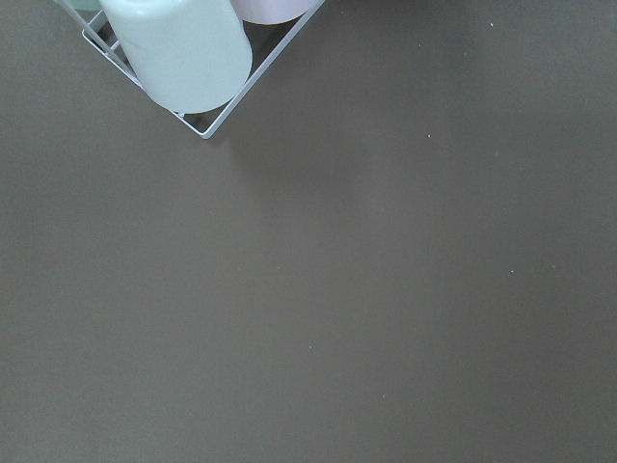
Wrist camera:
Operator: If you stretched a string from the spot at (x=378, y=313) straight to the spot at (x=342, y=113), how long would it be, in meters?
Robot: About 0.171 m.
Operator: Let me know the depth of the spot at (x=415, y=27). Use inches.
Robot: About 15.0 in.
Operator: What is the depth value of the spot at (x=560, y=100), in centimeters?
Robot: About 38.0 cm.
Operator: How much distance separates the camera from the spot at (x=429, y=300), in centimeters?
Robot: About 37.5 cm.
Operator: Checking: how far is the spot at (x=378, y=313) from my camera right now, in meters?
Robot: About 0.375 m.
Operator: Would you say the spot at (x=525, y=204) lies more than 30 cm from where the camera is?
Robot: Yes.
